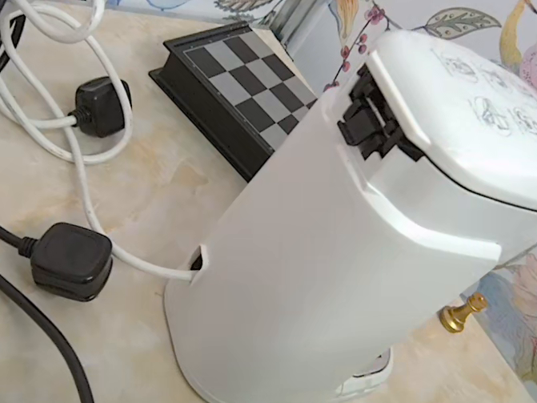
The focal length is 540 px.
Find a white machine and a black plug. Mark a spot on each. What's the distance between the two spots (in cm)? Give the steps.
White machine: at (431, 171), depth ≈ 23.8 cm
Black plug: at (69, 255), depth ≈ 32.6 cm
Gap in the image plane ≈ 19.3 cm
Depth gap = 32.6 − 23.8 = 8.8 cm
Total distance = √(gap in the image plane² + depth gap²) = √(19.3² + 8.8²) = 21.2 cm
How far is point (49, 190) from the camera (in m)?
0.393
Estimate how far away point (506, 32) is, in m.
0.626
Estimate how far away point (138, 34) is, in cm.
57.3
